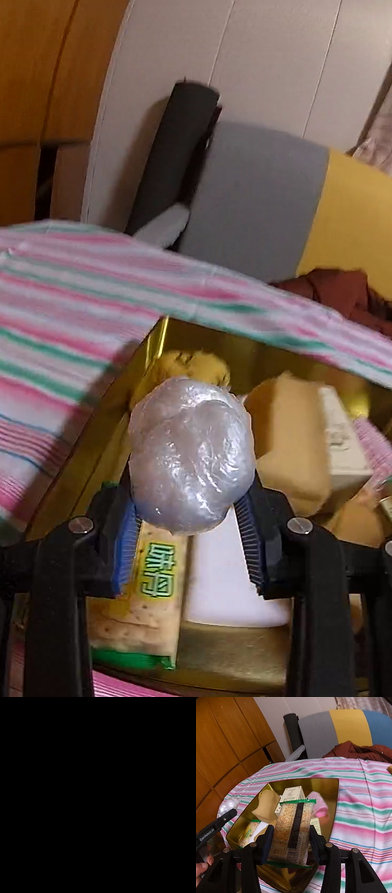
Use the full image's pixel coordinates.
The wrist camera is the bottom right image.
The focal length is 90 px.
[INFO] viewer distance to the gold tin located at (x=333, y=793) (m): 0.254
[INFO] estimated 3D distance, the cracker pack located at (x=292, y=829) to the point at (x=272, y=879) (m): 0.140
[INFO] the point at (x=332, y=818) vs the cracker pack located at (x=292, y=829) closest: cracker pack located at (x=292, y=829)
